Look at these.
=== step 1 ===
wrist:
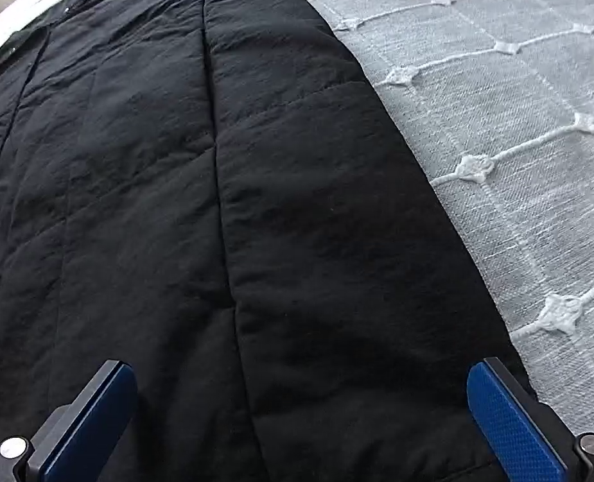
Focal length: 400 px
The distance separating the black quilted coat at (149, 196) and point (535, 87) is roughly 190 millimetres.
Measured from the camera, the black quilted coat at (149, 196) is 169 millimetres away.
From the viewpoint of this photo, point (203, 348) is 127 millimetres away.
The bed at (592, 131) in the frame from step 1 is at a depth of 136 millimetres.
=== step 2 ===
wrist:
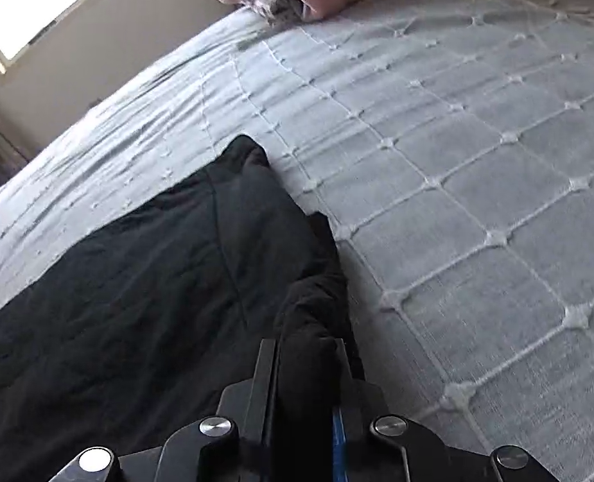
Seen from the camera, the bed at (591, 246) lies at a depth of 176 millimetres.
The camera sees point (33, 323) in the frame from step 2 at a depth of 338 millimetres.
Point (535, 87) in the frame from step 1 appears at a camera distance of 158 millimetres.
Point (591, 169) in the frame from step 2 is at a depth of 207 millimetres.
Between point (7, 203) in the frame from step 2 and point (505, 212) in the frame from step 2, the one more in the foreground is point (505, 212) in the frame from step 2.
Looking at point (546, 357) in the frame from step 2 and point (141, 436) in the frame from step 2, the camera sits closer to point (546, 357) in the frame from step 2.
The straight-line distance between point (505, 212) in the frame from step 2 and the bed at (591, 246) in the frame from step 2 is 61 millimetres.
